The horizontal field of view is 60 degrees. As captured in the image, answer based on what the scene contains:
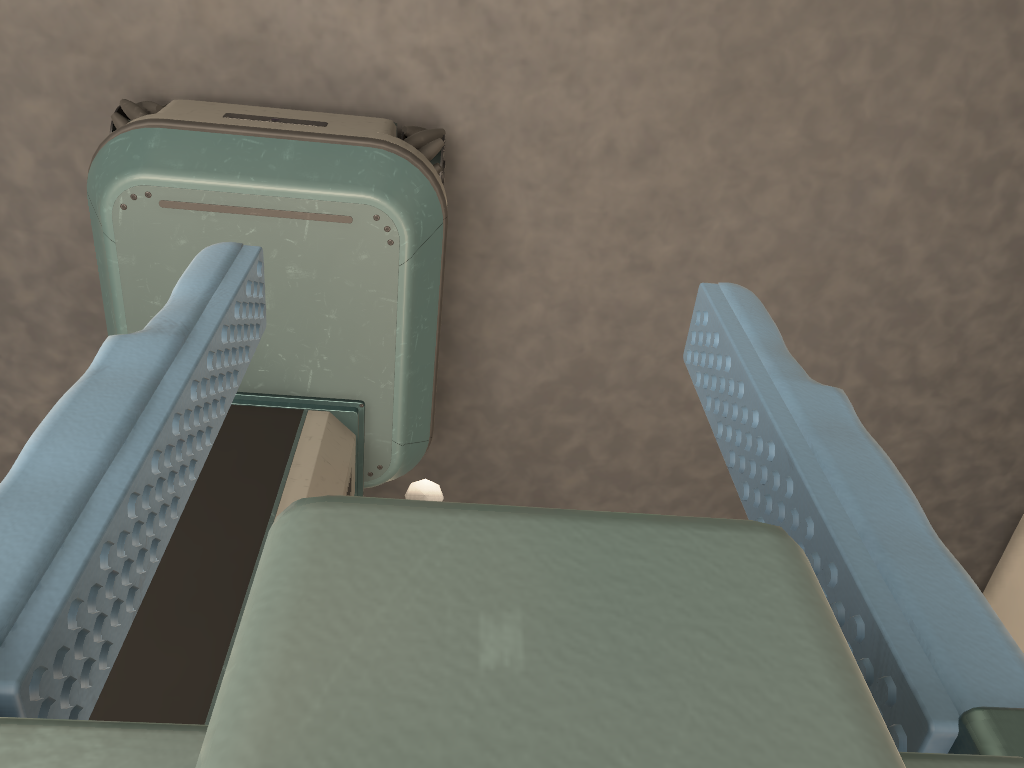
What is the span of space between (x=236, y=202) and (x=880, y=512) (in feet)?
3.666

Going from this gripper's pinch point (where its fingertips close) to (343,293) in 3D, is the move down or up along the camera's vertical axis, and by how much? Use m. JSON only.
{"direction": "up", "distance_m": 0.108}

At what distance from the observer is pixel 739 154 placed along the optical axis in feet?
4.513

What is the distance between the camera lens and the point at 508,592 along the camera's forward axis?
4.5 cm

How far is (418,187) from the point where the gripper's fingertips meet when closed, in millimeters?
1038

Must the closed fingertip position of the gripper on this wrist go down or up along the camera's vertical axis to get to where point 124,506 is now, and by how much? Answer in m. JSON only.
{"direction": "down", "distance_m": 0.029}

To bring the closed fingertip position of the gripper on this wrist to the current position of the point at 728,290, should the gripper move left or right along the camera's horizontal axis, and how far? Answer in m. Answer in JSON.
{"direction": "right", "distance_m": 0.046}

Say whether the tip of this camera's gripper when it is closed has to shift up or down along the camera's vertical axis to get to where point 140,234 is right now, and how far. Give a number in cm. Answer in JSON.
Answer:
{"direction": "up", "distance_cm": 17.9}

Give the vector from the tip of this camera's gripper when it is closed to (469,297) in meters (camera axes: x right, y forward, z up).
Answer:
(-0.066, 1.320, 0.131)

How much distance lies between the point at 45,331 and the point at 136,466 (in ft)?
5.202

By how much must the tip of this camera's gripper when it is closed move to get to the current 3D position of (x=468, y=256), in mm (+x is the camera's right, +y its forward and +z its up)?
(-66, 1282, 195)

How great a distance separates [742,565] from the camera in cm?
4.8

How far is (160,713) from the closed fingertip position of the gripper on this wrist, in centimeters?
78.5

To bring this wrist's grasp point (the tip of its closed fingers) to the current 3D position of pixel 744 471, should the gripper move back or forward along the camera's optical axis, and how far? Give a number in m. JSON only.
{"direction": "back", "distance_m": 0.033}

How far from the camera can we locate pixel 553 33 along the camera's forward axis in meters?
1.275

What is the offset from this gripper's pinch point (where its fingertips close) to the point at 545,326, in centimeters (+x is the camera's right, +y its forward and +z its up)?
(6.4, 135.3, 8.4)

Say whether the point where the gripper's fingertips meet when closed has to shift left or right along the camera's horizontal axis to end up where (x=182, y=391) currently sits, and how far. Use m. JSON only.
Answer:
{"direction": "left", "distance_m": 0.038}

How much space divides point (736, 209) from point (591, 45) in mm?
354

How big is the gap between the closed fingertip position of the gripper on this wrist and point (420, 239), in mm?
1036

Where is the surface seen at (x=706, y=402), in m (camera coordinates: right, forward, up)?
(0.034, 0.155, -0.003)
